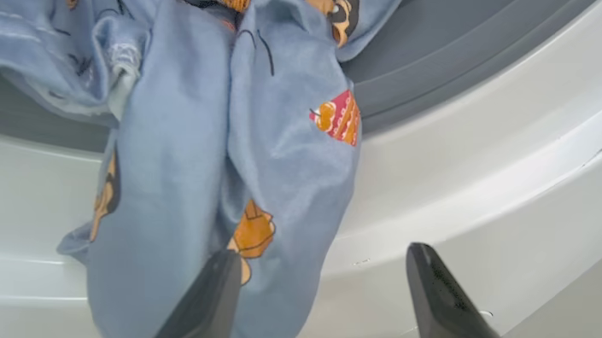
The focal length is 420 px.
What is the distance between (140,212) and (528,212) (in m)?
0.196

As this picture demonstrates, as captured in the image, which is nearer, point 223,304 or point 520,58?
point 223,304

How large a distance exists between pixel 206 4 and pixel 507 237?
20.5cm

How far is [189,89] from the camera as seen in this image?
0.124 metres

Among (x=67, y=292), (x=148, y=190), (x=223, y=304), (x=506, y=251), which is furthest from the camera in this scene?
(x=506, y=251)

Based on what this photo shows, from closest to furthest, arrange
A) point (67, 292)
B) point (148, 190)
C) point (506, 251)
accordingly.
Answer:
point (148, 190), point (67, 292), point (506, 251)

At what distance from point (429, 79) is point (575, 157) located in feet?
0.316

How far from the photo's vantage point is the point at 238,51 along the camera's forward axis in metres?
0.130

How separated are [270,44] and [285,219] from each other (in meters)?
0.056

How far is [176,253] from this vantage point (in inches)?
5.00

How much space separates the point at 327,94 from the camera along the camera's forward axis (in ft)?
0.444

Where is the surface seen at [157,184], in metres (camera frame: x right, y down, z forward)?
(-0.041, 0.005, 0.124)

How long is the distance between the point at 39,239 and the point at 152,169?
0.088 m

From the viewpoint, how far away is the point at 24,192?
0.158 metres

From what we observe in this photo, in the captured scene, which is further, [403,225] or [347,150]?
[403,225]

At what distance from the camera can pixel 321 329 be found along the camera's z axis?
0.286 m

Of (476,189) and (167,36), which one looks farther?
(476,189)

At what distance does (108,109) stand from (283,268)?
0.067 metres

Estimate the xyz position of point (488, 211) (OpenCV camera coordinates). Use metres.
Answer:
(0.096, 0.022, 0.212)

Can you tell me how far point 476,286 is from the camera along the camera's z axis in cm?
29.7

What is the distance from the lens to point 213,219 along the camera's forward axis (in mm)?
128

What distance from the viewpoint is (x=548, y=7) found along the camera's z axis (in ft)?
0.478

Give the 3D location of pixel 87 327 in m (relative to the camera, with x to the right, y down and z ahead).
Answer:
(-0.103, 0.076, 0.207)
